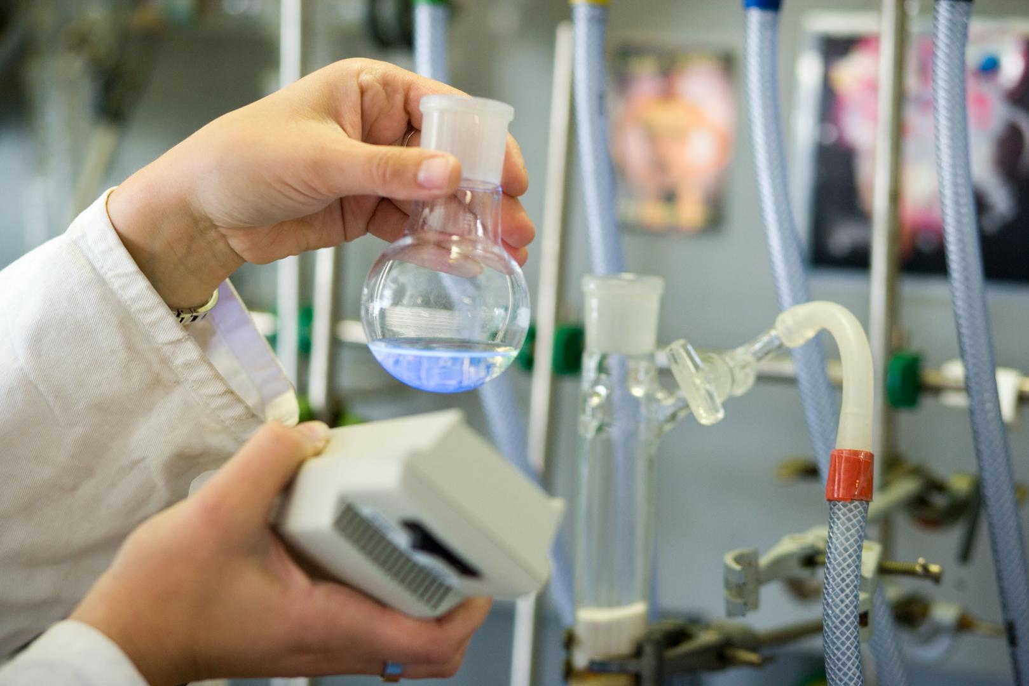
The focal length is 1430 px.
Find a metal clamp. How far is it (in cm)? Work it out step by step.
Pixel: (789, 566)
Edge pixels: (726, 577), (880, 559)
Size in pixels = sqrt((880 - 726)**2 + (577 - 559)**2) = 155 px
Physical size ~ 6.8 cm
Depth = focal length * physical size / size in pixels = 1430 * 6.8 / 155 = 62.7 cm
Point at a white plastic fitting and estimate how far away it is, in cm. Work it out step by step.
Pixel: (849, 359)
Edge pixels: (812, 302), (871, 451)
Size in pixels = sqrt((871 - 812)**2 + (451 - 302)**2) = 160 px
Physical size ~ 6.4 cm
Depth = focal length * physical size / size in pixels = 1430 * 6.4 / 160 = 57.2 cm
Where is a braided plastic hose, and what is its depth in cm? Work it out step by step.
Pixel: (785, 221)
Edge pixels: (752, 7), (822, 472)
Size in pixels = sqrt((822 - 752)**2 + (472 - 7)**2) = 470 px
Physical size ~ 23.7 cm
Depth = focal length * physical size / size in pixels = 1430 * 23.7 / 470 = 72.1 cm
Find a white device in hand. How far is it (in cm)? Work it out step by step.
Pixel: (421, 514)
Edge pixels: (289, 490), (553, 539)
Size in pixels = sqrt((553 - 289)**2 + (539 - 490)**2) = 269 px
Physical size ~ 8.9 cm
Depth = focal length * physical size / size in pixels = 1430 * 8.9 / 269 = 47.3 cm
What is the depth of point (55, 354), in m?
0.598
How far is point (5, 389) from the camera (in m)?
0.593
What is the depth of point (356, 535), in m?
0.476
